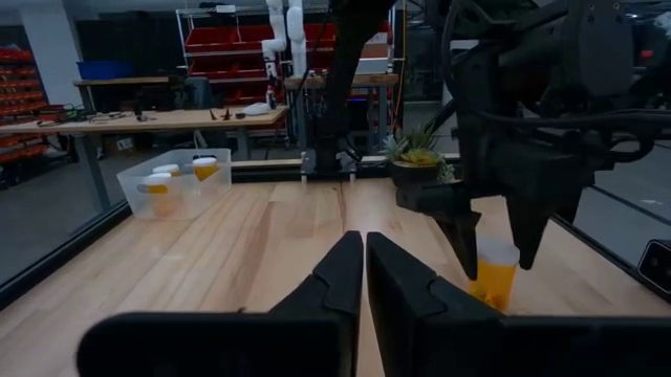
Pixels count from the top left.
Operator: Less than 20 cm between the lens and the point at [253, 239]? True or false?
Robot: False.
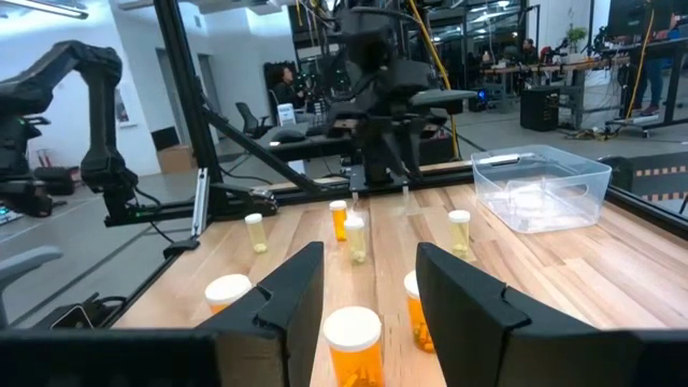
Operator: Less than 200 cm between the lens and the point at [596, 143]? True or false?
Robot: False.
